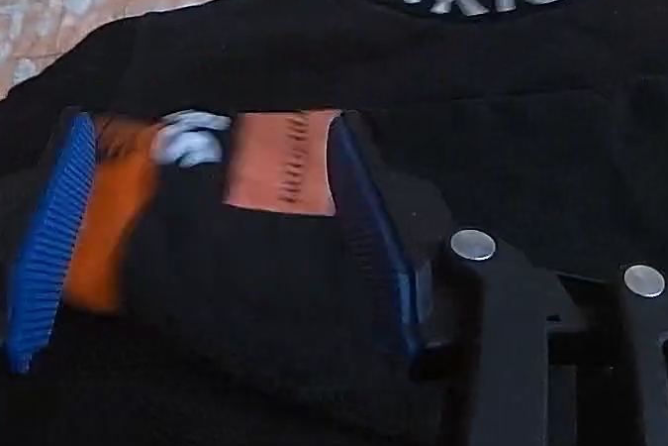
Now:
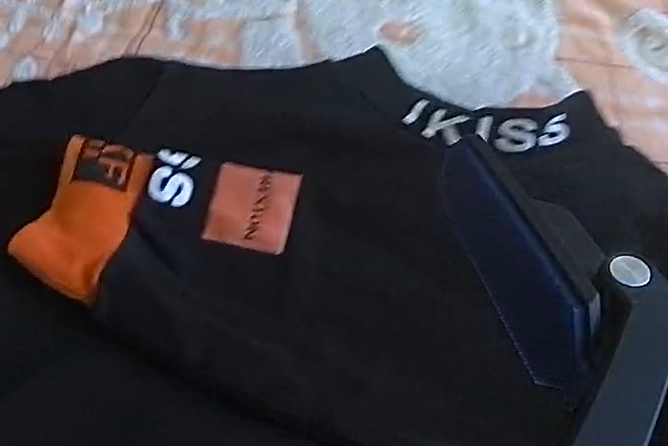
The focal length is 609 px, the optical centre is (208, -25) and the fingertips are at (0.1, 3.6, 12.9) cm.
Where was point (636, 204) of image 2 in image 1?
out of view
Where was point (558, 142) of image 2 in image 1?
out of view
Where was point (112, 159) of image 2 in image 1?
[113, 138]
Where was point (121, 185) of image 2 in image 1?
[124, 164]
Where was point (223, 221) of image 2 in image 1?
[255, 184]
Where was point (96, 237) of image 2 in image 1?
[111, 231]
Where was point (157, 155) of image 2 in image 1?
[162, 121]
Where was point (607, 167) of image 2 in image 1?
out of view
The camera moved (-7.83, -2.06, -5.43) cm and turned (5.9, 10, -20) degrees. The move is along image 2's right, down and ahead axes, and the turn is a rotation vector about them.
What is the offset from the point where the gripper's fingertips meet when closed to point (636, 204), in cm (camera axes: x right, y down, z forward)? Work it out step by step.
Match in image 1: out of view, so can't triangulate
Depth: about 23.9 cm
Right of the camera: about 22.0 cm
Down from the camera: about 11.8 cm
From the fingertips = (right, down, depth) - fingertips = (22.0, 11.8, 23.9) - (0.1, 3.6, 12.9) = (21.9, 8.2, 11.0) cm
Would closing now pinch that exact spot? no
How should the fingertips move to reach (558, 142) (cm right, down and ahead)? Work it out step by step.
Match in image 1: out of view, so can't triangulate
Depth: about 28.0 cm
Right of the camera: about 18.9 cm
Down from the camera: about 9.0 cm
From the fingertips = (right, down, depth) - fingertips = (18.9, 9.0, 28.0) - (0.1, 3.6, 12.9) = (18.8, 5.4, 15.1) cm
Would closing now pinch that exact spot? no
